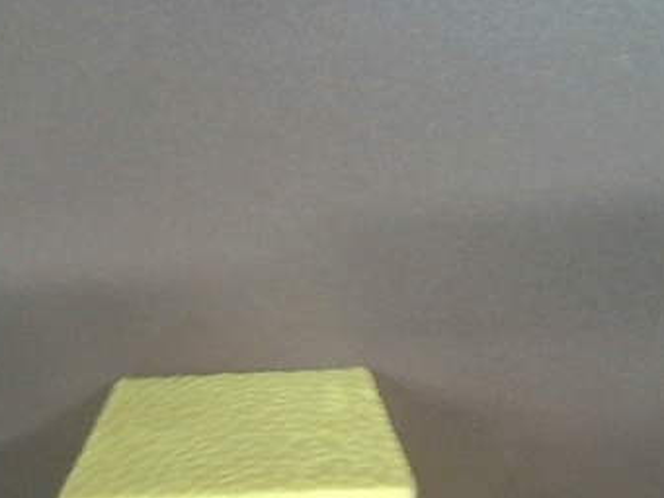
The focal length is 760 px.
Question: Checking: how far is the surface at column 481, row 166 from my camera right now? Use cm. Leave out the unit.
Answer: 17.5

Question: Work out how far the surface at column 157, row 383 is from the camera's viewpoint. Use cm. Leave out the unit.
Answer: 17.1

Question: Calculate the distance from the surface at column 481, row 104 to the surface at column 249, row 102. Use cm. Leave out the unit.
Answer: 5.2

